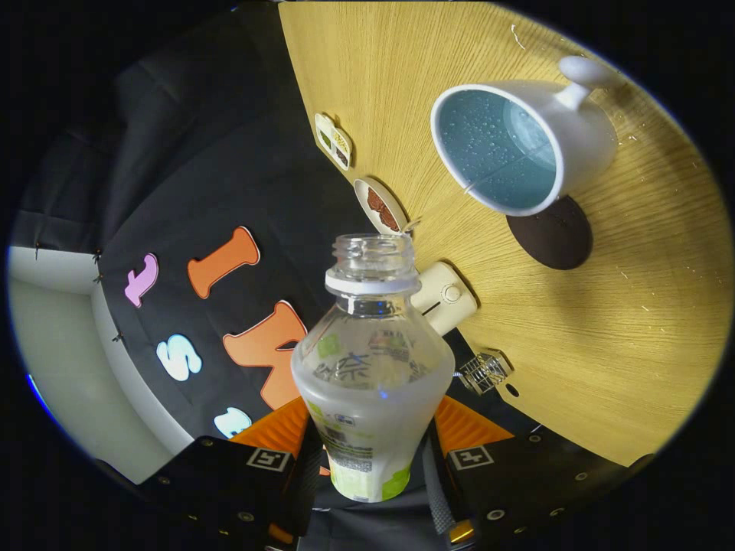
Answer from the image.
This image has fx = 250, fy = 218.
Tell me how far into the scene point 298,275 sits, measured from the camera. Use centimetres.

About 70.6 cm from the camera.

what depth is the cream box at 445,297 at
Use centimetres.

Approximately 38.6 cm.

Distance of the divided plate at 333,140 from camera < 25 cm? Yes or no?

no

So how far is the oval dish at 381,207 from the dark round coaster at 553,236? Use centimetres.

Around 37.7 cm.

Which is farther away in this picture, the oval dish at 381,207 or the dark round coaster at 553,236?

The farther one is the oval dish.

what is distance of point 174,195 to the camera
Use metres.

Roughly 0.746 m.

